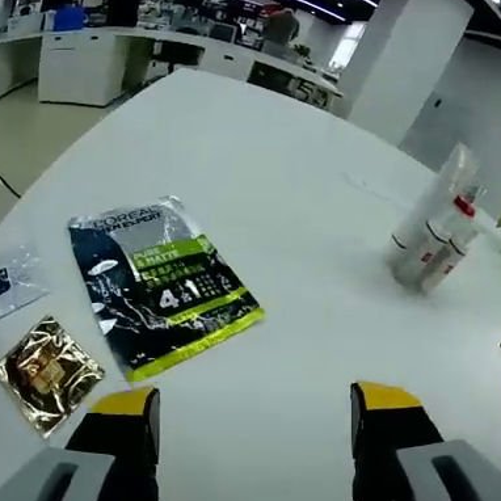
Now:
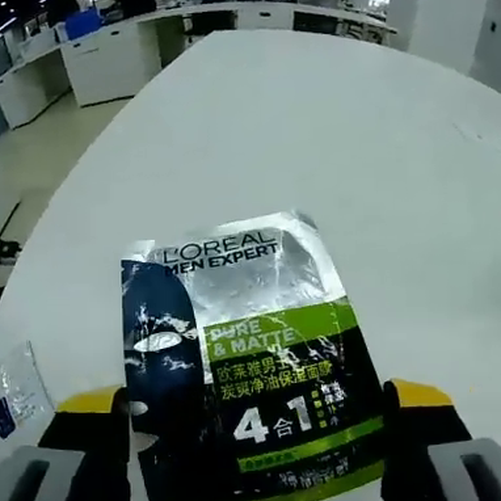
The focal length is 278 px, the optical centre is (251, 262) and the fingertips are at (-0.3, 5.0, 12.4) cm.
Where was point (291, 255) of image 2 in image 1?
[169, 217]
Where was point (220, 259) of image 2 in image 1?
[129, 222]
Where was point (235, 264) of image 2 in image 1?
[138, 224]
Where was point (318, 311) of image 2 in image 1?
[190, 242]
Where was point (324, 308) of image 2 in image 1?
[194, 241]
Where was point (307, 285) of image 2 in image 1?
[182, 231]
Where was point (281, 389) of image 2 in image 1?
[179, 278]
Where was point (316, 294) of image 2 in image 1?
[188, 235]
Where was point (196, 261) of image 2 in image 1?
[115, 225]
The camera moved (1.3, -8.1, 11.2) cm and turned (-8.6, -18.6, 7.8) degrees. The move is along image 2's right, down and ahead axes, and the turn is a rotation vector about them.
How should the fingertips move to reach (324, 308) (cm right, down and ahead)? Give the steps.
In image 1: (194, 241)
Lens distortion: small
With the camera's turn undone = (194, 241) rotated by (8.6, 18.6, -7.8) degrees = (280, 200)
Disparity in y = 200 - 308 = -108 px
Pixels from centre = 200 - 262 = -62 px
Depth = (focal length · move down - pixels from centre · move ahead) / disparity = (278 · (-8.1) - (-62) · 11.2) / (-108) = (-2251.8 - (-694.4)) / (-108) = -1557.4 / (-108) = 14.4 cm
Right of the camera ≈ 3.9 cm
Down from the camera ≈ 2.5 cm
From the fingertips = (right, down, depth) - fingertips = (3.9, 2.5, 14.4) - (-0.3, 5.0, 12.4) = (4.2, -2.5, 2.0) cm
Between the fingers? no
